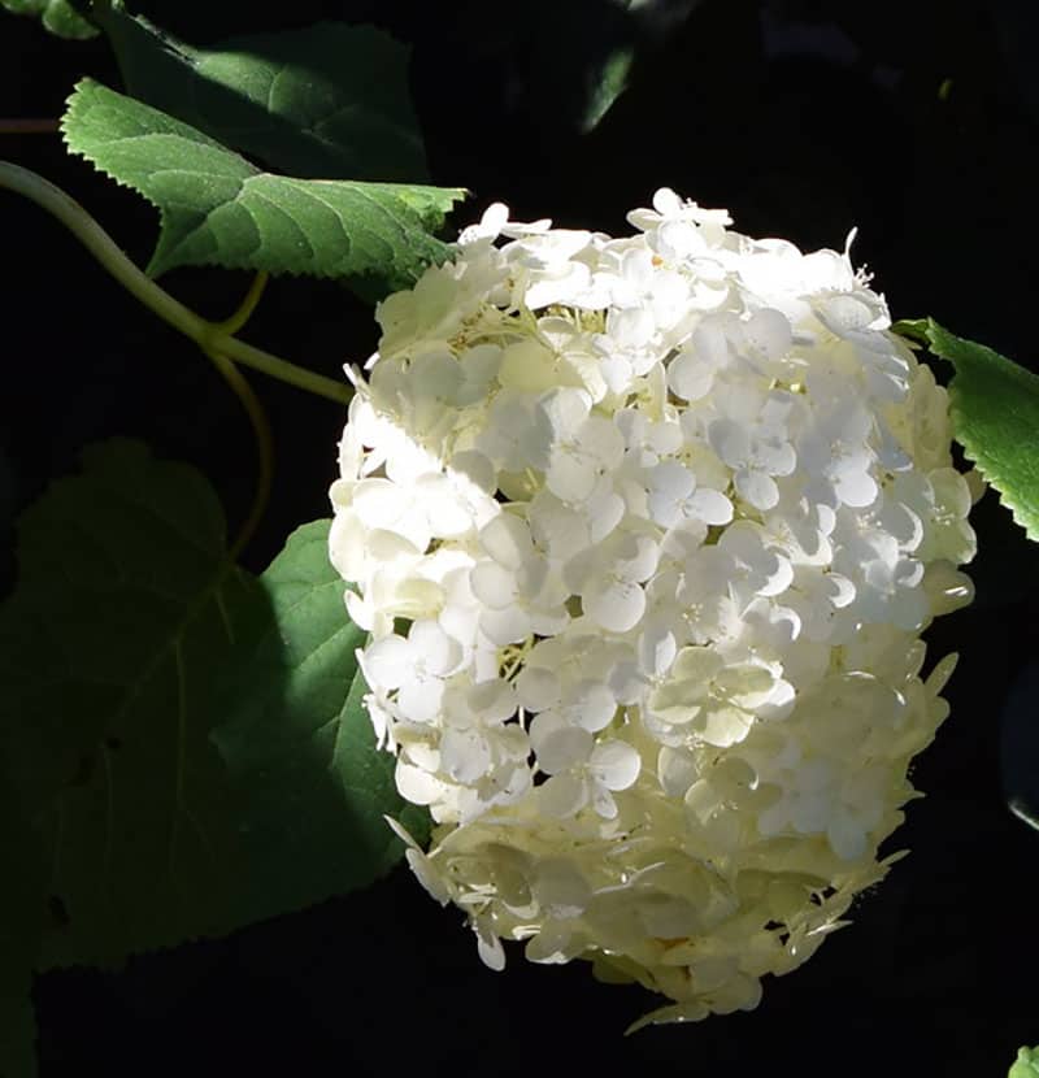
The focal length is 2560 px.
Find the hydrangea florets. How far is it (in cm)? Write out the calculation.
Position in the image: (648, 586)
Edges: (629, 216), (681, 1015)
Size in pixels = √((681 − 629)² + (1015 − 216)²) = 801 px
Real size ≈ 15.7 cm
Distance = focal length × real size / size in pixels = 2560 × 15.7 / 801 = 50.2 cm
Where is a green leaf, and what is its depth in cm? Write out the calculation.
Position in the image: (253, 200)
Edges: (66, 138), (444, 259)
Size in pixels = √((444 − 66)² + (259 − 138)²) = 397 px
Real size ≈ 8.2 cm
Distance = focal length × real size / size in pixels = 2560 × 8.2 / 397 = 52.9 cm
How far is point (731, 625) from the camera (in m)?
0.487
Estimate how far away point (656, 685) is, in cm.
48.6
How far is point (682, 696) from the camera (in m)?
0.484
